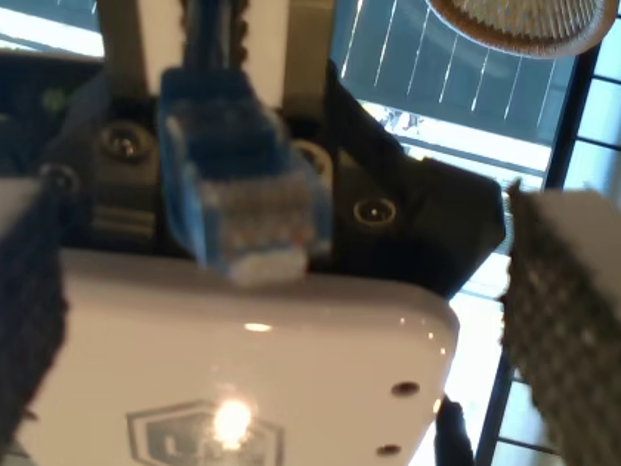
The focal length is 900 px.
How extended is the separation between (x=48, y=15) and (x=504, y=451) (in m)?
1.65

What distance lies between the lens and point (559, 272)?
0.10 m

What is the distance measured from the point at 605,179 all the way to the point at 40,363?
8.387ft

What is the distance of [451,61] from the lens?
10.424ft

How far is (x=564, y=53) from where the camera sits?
2.09 meters

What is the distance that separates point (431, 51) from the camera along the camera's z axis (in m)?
3.20

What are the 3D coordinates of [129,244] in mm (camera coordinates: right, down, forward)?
(-28, 2, 140)

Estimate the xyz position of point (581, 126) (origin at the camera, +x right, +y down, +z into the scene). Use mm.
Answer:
(747, -294, 2493)

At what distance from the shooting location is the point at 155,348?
0.14 metres

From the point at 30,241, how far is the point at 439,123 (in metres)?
3.05

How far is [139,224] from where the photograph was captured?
5.43 inches

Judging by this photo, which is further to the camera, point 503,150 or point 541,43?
point 503,150

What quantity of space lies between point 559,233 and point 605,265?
10mm

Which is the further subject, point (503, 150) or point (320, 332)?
point (503, 150)

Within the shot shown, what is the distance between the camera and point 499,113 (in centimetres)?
294.9

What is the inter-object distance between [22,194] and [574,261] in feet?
0.22

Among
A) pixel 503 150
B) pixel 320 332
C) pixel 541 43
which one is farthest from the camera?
pixel 503 150

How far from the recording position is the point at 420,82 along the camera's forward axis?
3237 mm

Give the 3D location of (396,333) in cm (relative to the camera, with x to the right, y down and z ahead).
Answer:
(1.3, 1.5, 13.6)

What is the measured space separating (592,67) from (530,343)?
246.3 cm

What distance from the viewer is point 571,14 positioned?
2041 mm

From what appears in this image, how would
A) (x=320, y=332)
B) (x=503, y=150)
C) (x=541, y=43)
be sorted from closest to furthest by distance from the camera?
(x=320, y=332), (x=541, y=43), (x=503, y=150)
